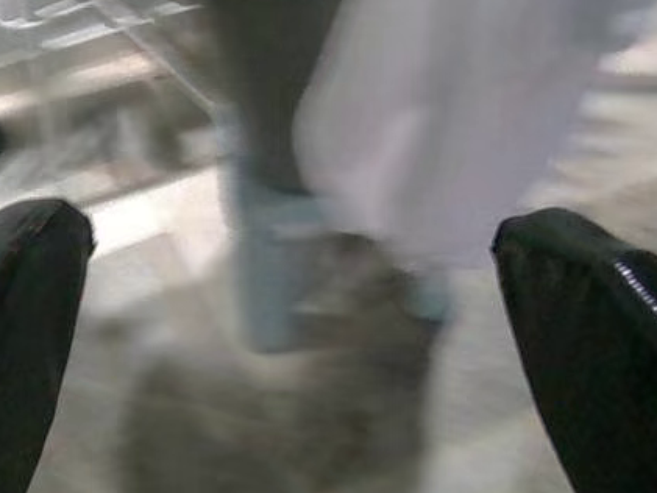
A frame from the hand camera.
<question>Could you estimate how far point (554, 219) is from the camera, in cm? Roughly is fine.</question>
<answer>About 10 cm.</answer>
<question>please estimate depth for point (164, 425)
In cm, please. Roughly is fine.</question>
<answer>About 90 cm.</answer>
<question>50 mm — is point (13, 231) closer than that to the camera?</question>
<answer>No.</answer>
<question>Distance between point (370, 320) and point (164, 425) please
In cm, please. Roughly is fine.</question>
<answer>~34 cm</answer>
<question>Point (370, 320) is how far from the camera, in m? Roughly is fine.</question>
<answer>It's about 1.00 m away.</answer>
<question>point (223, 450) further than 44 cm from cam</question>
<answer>Yes.</answer>
